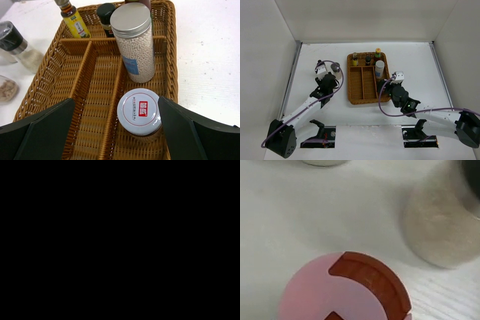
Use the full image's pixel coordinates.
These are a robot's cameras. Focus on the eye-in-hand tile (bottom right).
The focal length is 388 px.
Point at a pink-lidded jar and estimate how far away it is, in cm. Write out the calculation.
Pixel: (343, 314)
Edge pixels: (277, 318), (412, 318)
Span in the image = 412 − 277 = 135 px
Physical span ≈ 4.6 cm
Distance from the camera = focal length × physical span / span in the image = 388 × 4.6 / 135 = 13.2 cm
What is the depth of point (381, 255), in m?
0.27
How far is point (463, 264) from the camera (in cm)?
27.2
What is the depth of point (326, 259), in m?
0.13
